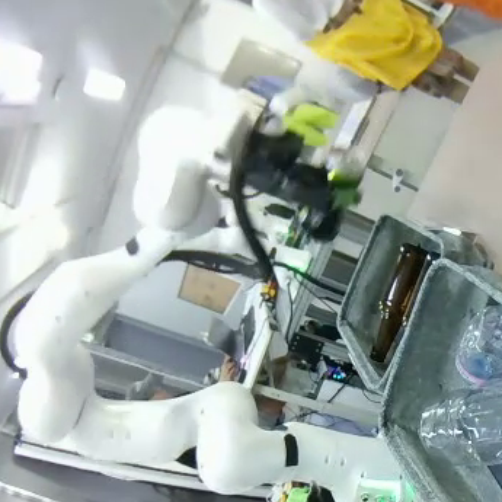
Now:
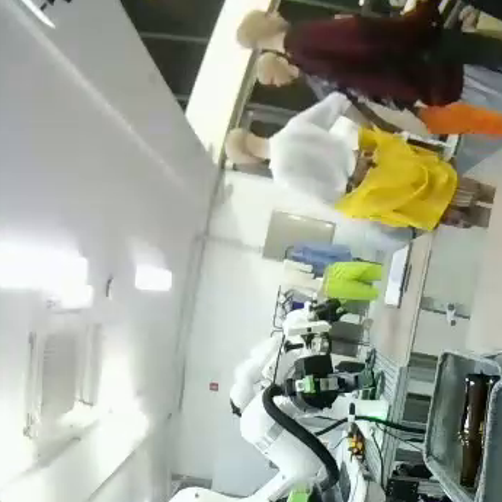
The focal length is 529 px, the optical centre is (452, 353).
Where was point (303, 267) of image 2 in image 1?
[258, 99]
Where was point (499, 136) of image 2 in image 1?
[496, 18]
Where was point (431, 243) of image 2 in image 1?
[396, 103]
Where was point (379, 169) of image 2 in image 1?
[363, 17]
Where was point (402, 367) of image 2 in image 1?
hidden
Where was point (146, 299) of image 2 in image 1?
[92, 105]
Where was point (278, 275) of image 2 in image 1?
[231, 103]
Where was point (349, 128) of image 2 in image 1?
out of view
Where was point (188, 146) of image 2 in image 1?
out of view
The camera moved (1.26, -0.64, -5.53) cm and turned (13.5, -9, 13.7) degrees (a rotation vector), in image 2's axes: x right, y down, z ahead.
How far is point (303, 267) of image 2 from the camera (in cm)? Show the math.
Match in image 1: (258, 99)
Lens distortion: too large to triangulate
Estimated depth ≈ 495.6 cm
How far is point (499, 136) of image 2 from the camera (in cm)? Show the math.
Match in image 1: (496, 18)
Lens distortion: too large to triangulate
Estimated depth ≈ 234.0 cm
